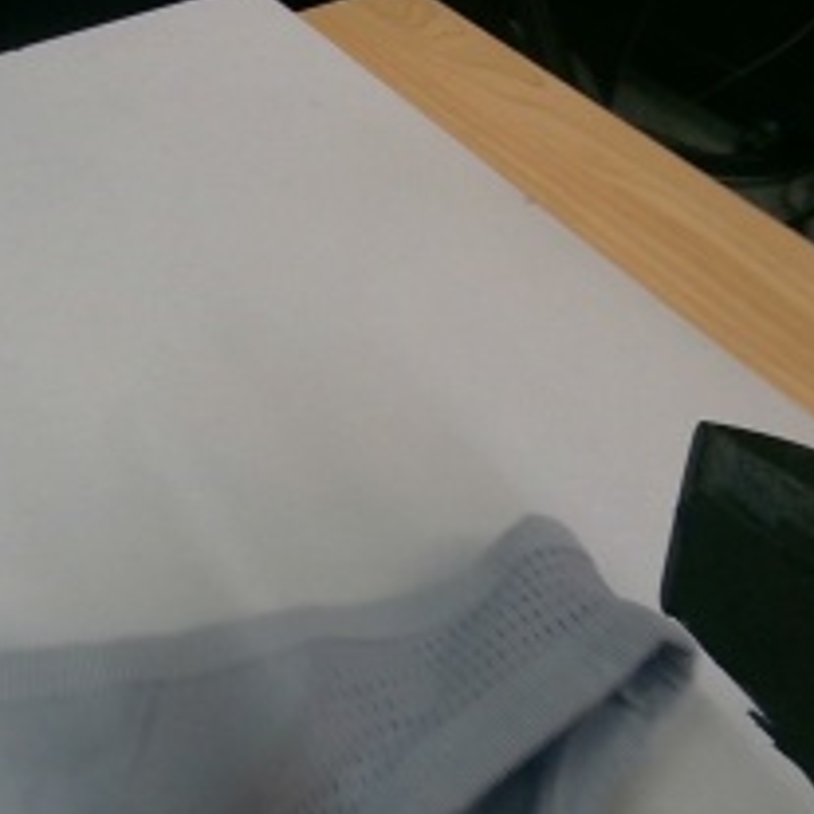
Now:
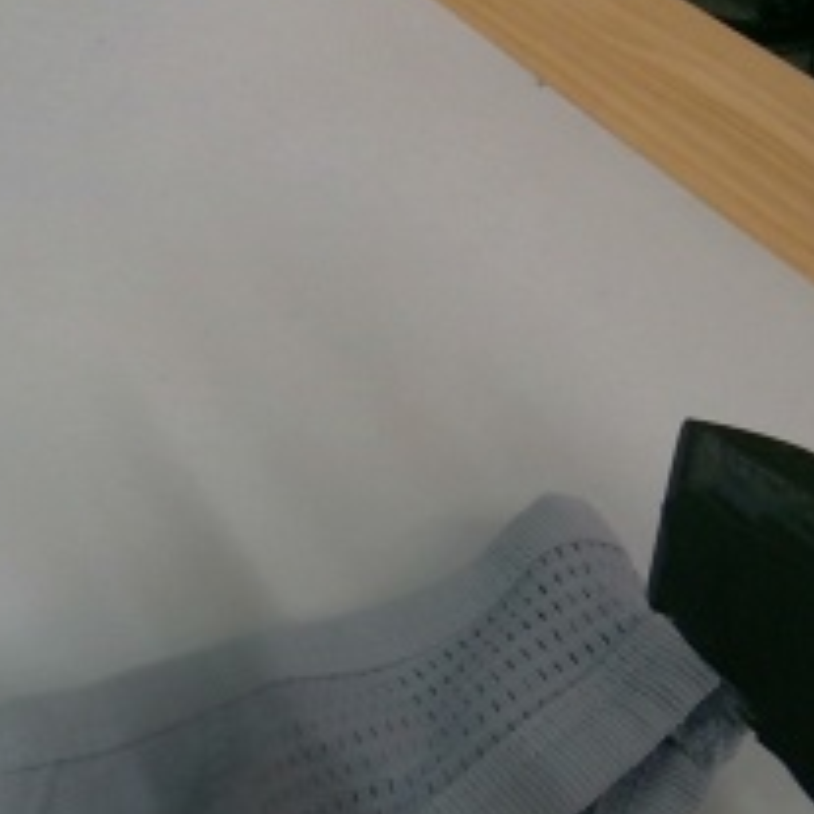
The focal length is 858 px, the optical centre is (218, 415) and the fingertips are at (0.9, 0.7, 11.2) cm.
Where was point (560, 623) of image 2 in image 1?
[539, 605]
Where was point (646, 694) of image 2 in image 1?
[603, 654]
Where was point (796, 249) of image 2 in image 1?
[740, 346]
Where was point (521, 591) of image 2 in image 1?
[509, 583]
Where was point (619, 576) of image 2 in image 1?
[586, 572]
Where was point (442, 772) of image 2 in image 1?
[433, 722]
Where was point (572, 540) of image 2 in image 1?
[551, 548]
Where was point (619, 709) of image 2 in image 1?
[581, 665]
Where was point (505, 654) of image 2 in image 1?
[496, 628]
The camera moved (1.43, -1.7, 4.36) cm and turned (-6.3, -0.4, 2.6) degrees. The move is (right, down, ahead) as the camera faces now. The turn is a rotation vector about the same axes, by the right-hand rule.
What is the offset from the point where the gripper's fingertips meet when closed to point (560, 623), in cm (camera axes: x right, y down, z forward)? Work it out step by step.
In image 1: (539, 605)
Lens distortion: small
Corrected for the turn = (539, 605) rotated by (6.3, 0.4, -2.6) degrees = (546, 494)
Disparity in y = 494 - 623 = -129 px
Pixels from centre = 494 - 415 = 79 px
Depth = (focal length * move down - pixels from centre * move ahead) / disparity = (858 * (-1.7) - 79 * 4.36) / (-129) = (-1458.6 - 344.44) / (-129) = -1803.04 / (-129) = 14.0 cm
Right of the camera = (x - centre x) * depth / focal length = (560 - 218) * 14.0 / 858 = 5.6 cm
Down from the camera = (y - centre y) * depth / focal length = (623 - 415) * 14.0 / 858 = 3.4 cm
Offset = (right, down, depth) - fingertips = (5.6, 3.4, 14.0) - (0.9, 0.7, 11.2) = (4.7, 2.7, 2.8) cm
Would the fingertips close on that exact spot? no
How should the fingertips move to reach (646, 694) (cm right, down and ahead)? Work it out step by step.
In image 1: (603, 654)
Lens distortion: small
Corrected for the turn = (603, 654) rotated by (6.3, 0.4, -2.6) degrees = (609, 538)
Disparity in y = 538 - 694 = -156 px
Pixels from centre = 538 - 415 = 123 px
Depth = (focal length * move down - pixels from centre * move ahead) / disparity = (858 * (-1.7) - 123 * 4.36) / (-156) = (-1458.6 - 536.28) / (-156) = -1994.88 / (-156) = 12.8 cm
Right of the camera = (x - centre x) * depth / focal length = (646 - 218) * 12.8 / 858 = 6.4 cm
Down from the camera = (y - centre y) * depth / focal length = (694 - 415) * 12.8 / 858 = 4.2 cm
Offset = (right, down, depth) - fingertips = (6.4, 4.2, 12.8) - (0.9, 0.7, 11.2) = (5.5, 3.5, 1.6) cm
Would the fingertips close on that exact spot? no
